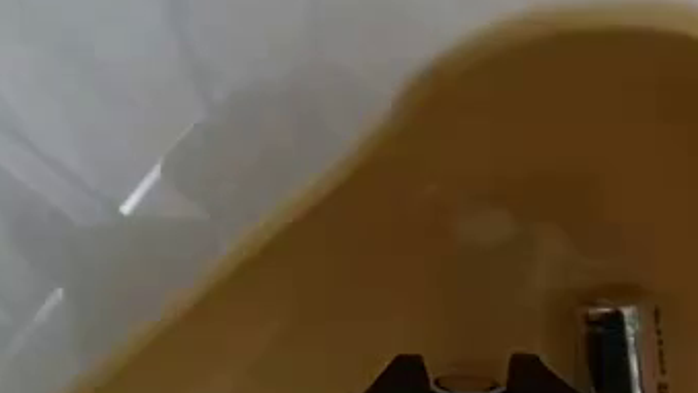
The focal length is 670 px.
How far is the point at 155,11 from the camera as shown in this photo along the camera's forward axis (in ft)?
0.383

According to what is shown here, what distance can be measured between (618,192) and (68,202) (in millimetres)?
93

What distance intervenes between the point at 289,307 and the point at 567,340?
0.155 feet

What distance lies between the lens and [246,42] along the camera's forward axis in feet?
0.383

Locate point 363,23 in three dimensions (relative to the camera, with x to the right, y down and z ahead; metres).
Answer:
(0.003, -0.029, 0.116)

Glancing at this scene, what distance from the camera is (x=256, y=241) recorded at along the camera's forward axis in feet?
0.380

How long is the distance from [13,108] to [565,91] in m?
0.092

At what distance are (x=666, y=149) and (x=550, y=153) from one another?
1.9cm

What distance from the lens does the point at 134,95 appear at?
118 millimetres

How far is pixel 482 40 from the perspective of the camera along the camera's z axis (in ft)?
0.374

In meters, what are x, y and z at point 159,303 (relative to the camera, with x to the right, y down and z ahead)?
(-0.033, 0.019, 0.119)

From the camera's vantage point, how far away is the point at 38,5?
117mm

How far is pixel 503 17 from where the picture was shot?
0.378 feet

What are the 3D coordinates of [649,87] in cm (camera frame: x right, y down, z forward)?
(5.0, -1.8, 10.9)

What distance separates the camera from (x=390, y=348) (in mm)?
111

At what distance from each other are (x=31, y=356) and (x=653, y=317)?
109 mm

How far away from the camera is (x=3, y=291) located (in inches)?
4.73

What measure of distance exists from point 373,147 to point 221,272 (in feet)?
0.111
